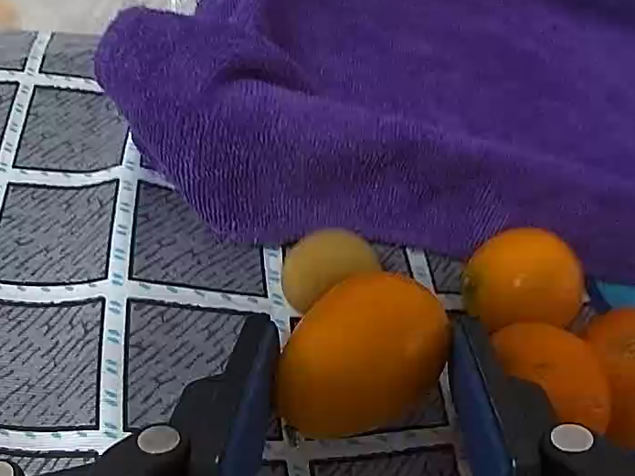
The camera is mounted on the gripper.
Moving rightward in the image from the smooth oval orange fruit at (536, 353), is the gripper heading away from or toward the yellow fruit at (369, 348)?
Away from

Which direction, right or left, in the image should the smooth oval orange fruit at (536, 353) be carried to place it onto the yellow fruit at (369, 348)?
Left

